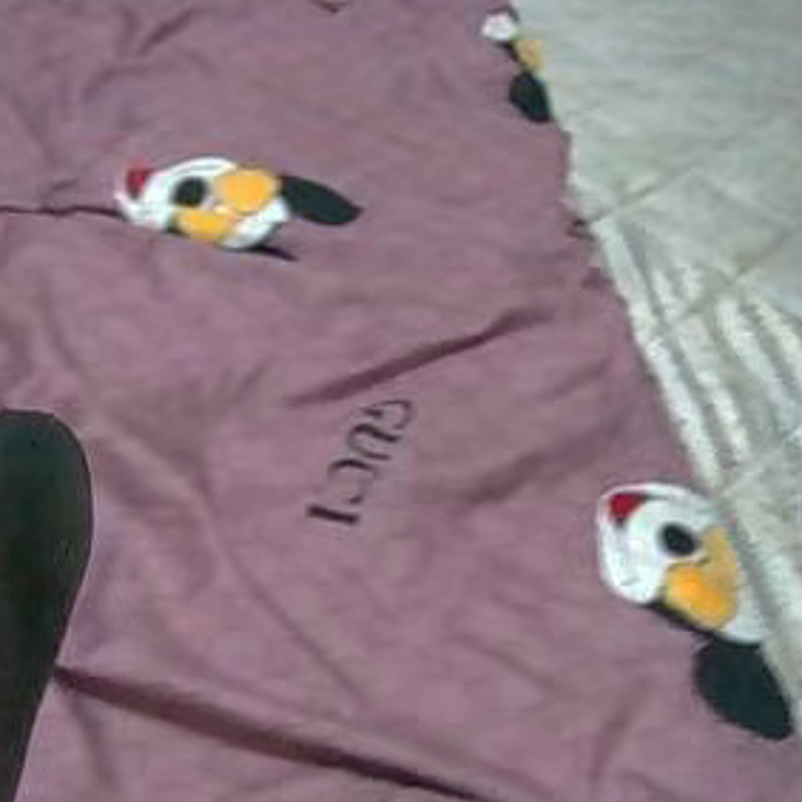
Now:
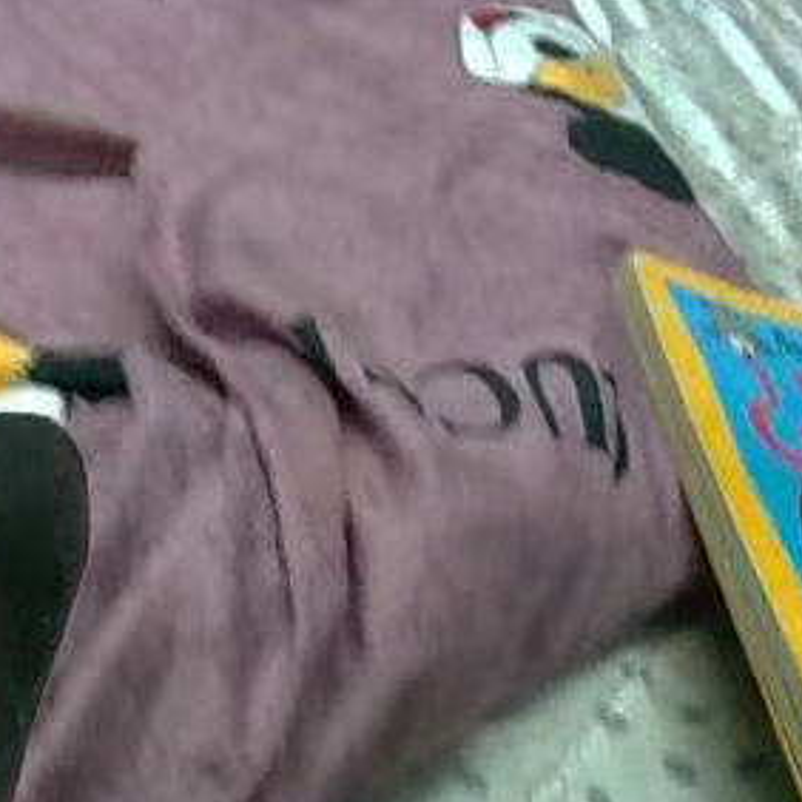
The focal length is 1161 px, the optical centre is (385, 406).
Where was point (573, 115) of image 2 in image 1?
[696, 641]
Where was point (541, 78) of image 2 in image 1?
[670, 591]
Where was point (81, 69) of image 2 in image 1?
[302, 632]
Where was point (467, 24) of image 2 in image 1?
[604, 519]
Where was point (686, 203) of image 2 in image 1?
[789, 738]
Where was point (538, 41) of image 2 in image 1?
[664, 532]
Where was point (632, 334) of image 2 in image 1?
out of view
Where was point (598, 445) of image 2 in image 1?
out of view
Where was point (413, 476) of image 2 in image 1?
out of view
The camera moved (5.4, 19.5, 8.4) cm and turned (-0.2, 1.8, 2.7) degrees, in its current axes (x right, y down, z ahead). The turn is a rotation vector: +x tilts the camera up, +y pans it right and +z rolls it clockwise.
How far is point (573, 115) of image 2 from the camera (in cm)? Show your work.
In image 1: (696, 641)
Lens distortion: small
Corrected for the turn = (696, 641) rotated by (0.2, -1.8, -2.7) degrees = (668, 621)
Parallax in y = 621 − 115 = 506 px
Pixels from centre = 621 − 406 = 215 px
Depth = (focal length × move down − pixels from centre × move ahead) ÷ parallax = (1161 × 19.5 − 215 × 8.4) ÷ 506 = (22639.5 − 1806) ÷ 506 = 20833.5 ÷ 506 = 41.2 cm
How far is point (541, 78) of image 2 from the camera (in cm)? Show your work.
In image 1: (670, 591)
Lens distortion: small
Corrected for the turn = (670, 591) rotated by (0.2, -1.8, -2.7) degrees = (640, 573)
Parallax in y = 573 − 78 = 495 px
Pixels from centre = 573 − 406 = 167 px
Depth = (focal length × move down − pixels from centre × move ahead) ÷ parallax = (1161 × 19.5 − 167 × 8.4) ÷ 495 = (22639.5 − 1402.8) ÷ 495 = 21236.7 ÷ 495 = 42.9 cm
